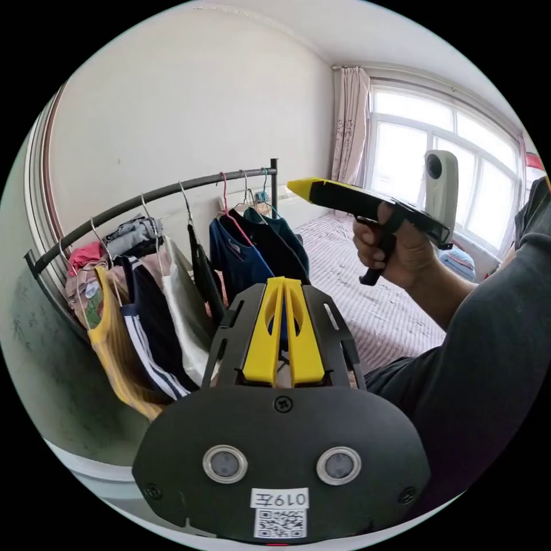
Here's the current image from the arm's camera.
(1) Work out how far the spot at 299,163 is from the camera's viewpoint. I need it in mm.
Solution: about 1909 millimeters
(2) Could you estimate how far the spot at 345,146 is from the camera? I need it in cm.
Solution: about 201.9 centimeters
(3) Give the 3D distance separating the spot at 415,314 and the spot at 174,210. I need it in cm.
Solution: about 221.8 centimeters
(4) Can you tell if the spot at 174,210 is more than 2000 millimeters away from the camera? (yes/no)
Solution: no
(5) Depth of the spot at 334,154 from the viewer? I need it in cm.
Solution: about 234.6 centimeters
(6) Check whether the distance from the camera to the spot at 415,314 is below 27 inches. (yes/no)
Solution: no
